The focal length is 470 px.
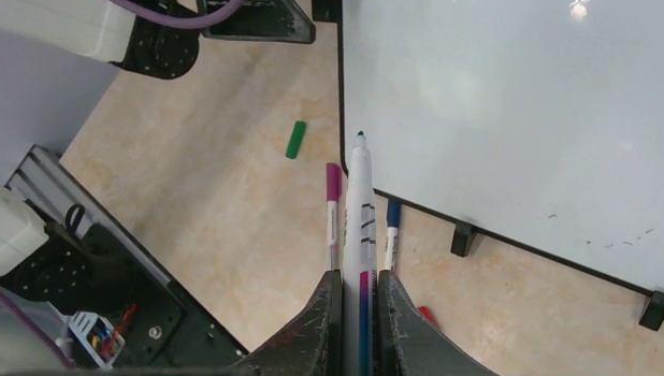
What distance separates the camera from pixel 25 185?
28.00 inches

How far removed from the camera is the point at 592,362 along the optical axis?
331 millimetres

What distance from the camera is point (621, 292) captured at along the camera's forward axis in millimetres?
337

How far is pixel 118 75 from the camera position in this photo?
699 millimetres

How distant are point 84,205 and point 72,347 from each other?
182mm

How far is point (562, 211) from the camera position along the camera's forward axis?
0.333 m

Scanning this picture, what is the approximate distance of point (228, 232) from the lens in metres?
0.525

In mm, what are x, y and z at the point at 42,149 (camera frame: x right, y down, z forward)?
(-422, -55, 724)

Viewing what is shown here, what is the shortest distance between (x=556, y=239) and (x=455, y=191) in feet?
0.299

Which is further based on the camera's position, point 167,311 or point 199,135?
point 199,135

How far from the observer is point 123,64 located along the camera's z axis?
0.400m

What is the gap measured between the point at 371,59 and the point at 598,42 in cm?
17.4

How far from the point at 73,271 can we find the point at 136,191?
16.3 centimetres

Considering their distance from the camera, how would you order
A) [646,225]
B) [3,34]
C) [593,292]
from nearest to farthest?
[646,225] < [593,292] < [3,34]

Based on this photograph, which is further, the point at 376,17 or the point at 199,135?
the point at 199,135

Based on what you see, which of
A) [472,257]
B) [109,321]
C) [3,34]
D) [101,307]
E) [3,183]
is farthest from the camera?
[3,183]

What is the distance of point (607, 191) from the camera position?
304 mm

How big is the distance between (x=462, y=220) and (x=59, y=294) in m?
0.386

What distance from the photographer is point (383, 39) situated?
1.231 feet

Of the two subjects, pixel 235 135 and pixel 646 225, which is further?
pixel 235 135

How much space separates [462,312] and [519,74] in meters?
0.199

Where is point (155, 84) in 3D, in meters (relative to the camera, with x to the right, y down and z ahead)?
(-0.236, -0.139, 0.660)

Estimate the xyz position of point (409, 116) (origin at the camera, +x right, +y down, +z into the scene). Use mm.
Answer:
(67, -60, 392)
